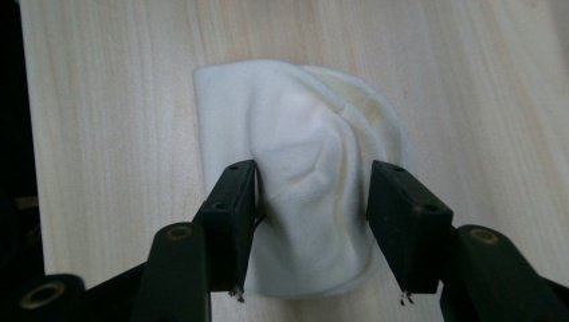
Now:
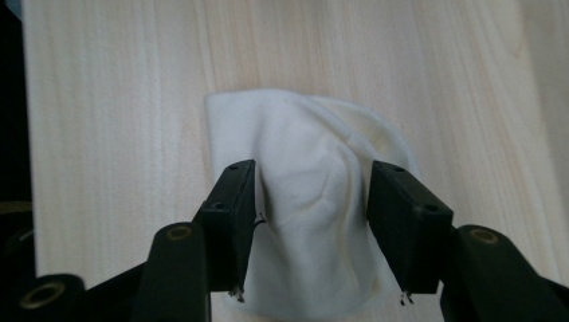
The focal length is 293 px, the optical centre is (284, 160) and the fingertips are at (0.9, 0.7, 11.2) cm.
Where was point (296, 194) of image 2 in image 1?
[288, 166]
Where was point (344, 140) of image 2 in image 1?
[337, 112]
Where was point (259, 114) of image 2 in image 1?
[250, 87]
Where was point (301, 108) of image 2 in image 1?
[292, 78]
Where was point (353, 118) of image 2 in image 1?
[346, 90]
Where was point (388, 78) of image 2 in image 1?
[387, 41]
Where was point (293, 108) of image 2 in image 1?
[284, 79]
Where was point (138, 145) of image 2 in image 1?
[133, 129]
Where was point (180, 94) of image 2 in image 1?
[171, 73]
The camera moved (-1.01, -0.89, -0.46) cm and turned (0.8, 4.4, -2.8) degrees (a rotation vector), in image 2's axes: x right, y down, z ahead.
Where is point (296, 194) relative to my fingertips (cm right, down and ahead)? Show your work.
Same point in image 1: (288, 166)
Lens distortion: small
Corrected for the turn = (288, 166) rotated by (-0.8, -4.4, 2.8) degrees = (265, 170)
Parallax in x = 265 - 296 = -31 px
Pixels from centre = 265 - 284 = -19 px
Depth = (focal length * move right - pixels from centre * move ahead) / parallax = (293 * (-1.01) - (-19) * (-0.46)) / (-31) = (-295.93 - 8.74) / (-31) = -304.67 / (-31) = 9.8 cm
Right of the camera = (x - centre x) * depth / focal length = (296 - 284) * 9.8 / 293 = 0.4 cm
Down from the camera = (y - centre y) * depth / focal length = (194 - 160) * 9.8 / 293 = 1.1 cm
From the fingertips = (right, down, depth) - fingertips = (0.4, 1.1, 9.8) - (0.9, 0.7, 11.2) = (-0.5, 0.4, -1.4) cm
Between the fingers? yes
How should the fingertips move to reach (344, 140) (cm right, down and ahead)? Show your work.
Same point in image 1: (337, 112)
Lens distortion: small
Corrected for the turn = (337, 112) rotated by (-0.8, -4.4, 2.8) degrees = (316, 119)
Parallax in x = 316 - 344 = -28 px
Pixels from centre = 316 - 284 = 32 px
Depth = (focal length * move right - pixels from centre * move ahead) / parallax = (293 * (-1.01) - 32 * (-0.46)) / (-28) = (-295.93 - (-14.72)) / (-28) = -281.21 / (-28) = 10.0 cm
Right of the camera = (x - centre x) * depth / focal length = (344 - 284) * 10.0 / 293 = 2.0 cm
Down from the camera = (y - centre y) * depth / focal length = (140 - 160) * 10.0 / 293 = -0.7 cm
From the fingertips = (right, down, depth) - fingertips = (2.0, -0.7, 10.0) - (0.9, 0.7, 11.2) = (1.1, -1.4, -1.2) cm
Between the fingers? maybe
